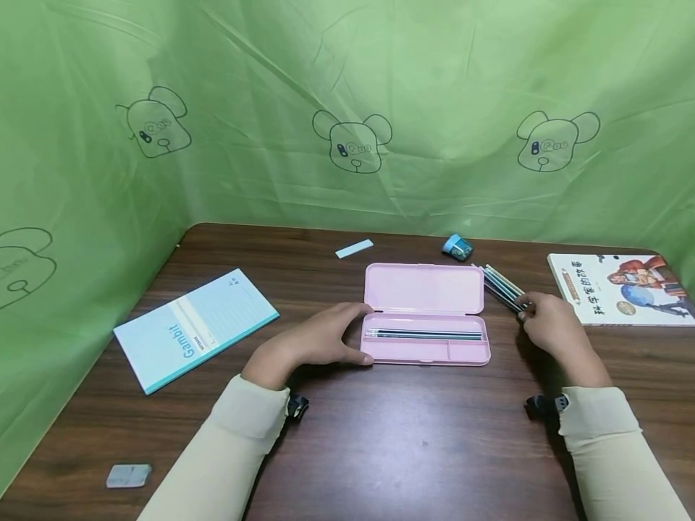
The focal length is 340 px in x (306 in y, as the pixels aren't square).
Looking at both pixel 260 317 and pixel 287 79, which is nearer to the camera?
pixel 287 79

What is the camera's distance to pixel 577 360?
1.264ft

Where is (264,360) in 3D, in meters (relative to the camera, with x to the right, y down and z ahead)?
(-0.095, 0.130, 0.413)

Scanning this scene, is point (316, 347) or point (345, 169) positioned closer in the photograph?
point (316, 347)

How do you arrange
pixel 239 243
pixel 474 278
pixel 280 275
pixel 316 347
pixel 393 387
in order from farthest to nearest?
pixel 239 243 > pixel 280 275 > pixel 474 278 > pixel 393 387 > pixel 316 347

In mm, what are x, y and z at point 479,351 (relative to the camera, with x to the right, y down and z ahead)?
(205, 158, 503)

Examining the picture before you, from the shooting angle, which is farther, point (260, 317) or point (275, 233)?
point (275, 233)

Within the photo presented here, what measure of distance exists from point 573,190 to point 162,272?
30.41 inches

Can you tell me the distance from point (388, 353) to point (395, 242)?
273 mm

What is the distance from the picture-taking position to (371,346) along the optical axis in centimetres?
52.4

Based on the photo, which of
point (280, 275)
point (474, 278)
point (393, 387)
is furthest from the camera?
point (280, 275)

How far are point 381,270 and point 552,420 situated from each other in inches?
13.74

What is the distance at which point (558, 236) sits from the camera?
63.6cm

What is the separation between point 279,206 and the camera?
691 millimetres

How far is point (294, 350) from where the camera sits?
1.369ft

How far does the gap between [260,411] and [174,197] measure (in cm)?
45.7

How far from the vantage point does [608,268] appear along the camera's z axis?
59.3cm

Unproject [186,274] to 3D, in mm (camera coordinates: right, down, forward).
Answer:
(-293, 28, 672)

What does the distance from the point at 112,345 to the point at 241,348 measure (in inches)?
7.90

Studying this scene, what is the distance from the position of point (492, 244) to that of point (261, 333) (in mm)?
477

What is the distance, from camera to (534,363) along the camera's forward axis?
1.628 feet

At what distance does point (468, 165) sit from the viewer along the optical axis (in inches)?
21.46

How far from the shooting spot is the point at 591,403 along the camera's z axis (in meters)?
0.35
